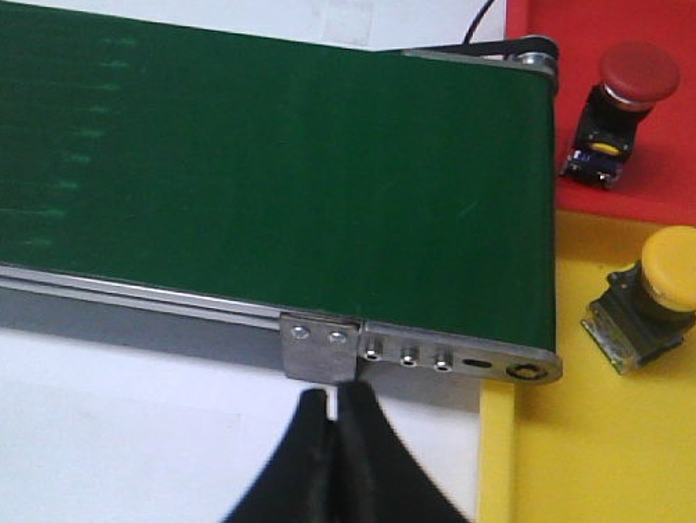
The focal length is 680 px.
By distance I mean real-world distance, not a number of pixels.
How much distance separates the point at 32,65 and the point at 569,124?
0.301 metres

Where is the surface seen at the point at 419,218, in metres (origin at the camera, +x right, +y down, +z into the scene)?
(0.031, -0.019, 0.297)

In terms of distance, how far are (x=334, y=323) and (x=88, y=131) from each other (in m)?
0.147

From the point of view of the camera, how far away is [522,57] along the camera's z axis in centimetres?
35.1

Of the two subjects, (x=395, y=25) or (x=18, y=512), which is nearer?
(x=18, y=512)

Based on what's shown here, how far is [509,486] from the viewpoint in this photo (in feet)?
0.944

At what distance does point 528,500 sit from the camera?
12.19 inches

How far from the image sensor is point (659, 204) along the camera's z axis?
355mm

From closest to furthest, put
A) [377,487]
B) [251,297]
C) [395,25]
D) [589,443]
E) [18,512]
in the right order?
1. [377,487]
2. [251,297]
3. [18,512]
4. [589,443]
5. [395,25]

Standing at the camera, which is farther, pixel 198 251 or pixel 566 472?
pixel 566 472

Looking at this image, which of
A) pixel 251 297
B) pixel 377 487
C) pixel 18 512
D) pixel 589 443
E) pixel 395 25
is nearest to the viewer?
pixel 377 487

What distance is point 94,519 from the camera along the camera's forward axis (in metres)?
0.298

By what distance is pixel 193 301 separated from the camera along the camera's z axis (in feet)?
0.909

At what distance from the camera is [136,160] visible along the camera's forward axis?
305 mm

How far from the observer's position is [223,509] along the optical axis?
0.303m

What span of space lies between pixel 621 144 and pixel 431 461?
0.620 feet

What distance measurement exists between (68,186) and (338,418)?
0.775 ft

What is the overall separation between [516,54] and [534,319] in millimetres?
151

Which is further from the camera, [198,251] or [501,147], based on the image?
[501,147]

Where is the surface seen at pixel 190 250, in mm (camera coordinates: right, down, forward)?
(-66, -5, 284)

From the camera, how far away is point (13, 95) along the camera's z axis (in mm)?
320

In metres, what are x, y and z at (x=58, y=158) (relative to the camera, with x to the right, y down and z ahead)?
(-0.129, -0.046, 0.304)

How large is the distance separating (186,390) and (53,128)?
13.7 centimetres
